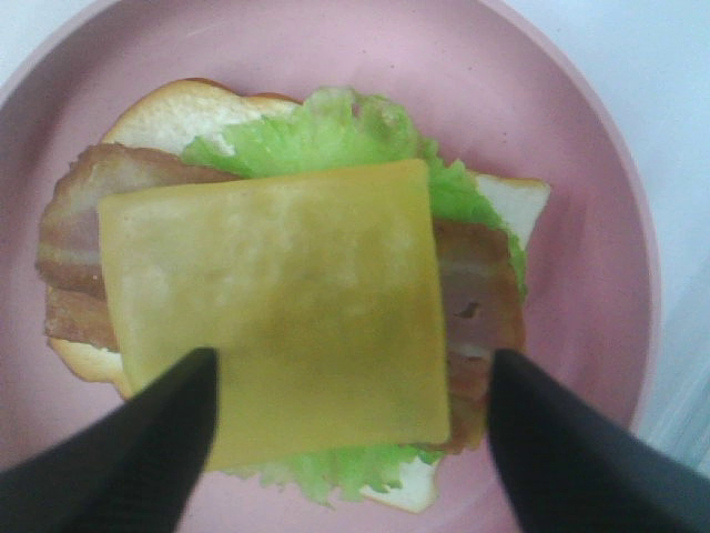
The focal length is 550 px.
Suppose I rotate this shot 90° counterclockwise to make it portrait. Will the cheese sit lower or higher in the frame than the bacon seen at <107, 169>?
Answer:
higher
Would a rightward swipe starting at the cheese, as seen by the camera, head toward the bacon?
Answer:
no
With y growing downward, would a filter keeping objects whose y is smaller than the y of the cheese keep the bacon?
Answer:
yes
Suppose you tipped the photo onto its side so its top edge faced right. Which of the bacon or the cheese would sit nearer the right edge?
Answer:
the bacon
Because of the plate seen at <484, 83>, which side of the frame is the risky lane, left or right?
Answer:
right
